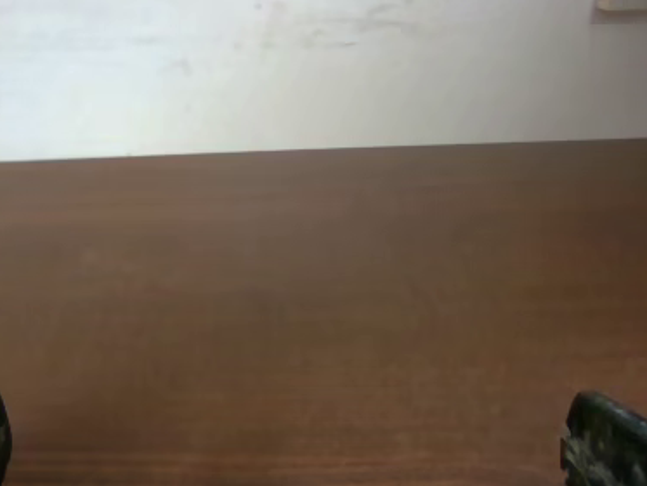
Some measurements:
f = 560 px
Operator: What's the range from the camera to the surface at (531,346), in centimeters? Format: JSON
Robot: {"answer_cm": 36.3}
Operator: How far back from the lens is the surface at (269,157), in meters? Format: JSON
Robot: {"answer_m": 0.608}
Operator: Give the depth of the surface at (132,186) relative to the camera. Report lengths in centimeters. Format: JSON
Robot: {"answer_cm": 55.0}
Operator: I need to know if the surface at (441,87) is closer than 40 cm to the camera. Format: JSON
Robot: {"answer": false}
